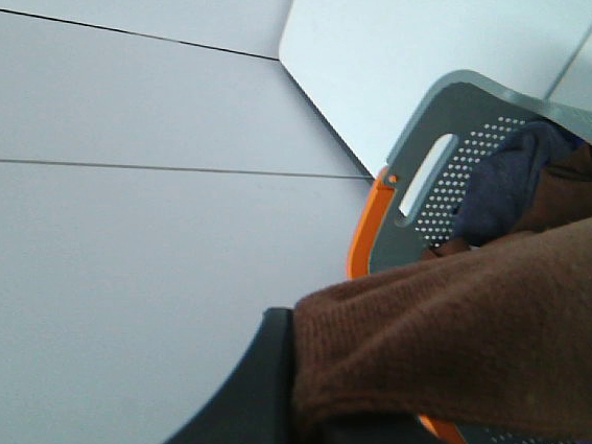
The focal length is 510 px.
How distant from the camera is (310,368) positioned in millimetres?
91

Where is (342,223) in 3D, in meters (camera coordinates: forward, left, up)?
(0.783, -0.071, -0.002)

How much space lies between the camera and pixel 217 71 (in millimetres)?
1005

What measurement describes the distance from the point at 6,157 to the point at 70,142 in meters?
0.085

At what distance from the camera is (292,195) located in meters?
0.789

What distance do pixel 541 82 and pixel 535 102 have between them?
0.202 metres

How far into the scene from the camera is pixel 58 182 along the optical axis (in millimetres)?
632

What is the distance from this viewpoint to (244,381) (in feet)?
0.279

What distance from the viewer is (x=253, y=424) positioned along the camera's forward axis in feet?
0.238

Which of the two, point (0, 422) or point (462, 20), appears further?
point (462, 20)

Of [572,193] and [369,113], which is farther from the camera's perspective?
[369,113]

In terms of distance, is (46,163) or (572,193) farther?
(46,163)

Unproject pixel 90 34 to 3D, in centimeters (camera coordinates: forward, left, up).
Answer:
(92.6, 37.0, 33.7)

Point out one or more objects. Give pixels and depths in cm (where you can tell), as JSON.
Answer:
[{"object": "reddish-brown towel", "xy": [464, 326]}, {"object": "dark blue cloth", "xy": [505, 185], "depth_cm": 48.1}, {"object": "grey perforated basket", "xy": [439, 117], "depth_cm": 42.3}]

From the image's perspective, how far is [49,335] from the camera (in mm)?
480

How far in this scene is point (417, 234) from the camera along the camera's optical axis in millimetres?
503

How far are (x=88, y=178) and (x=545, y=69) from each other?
548 millimetres
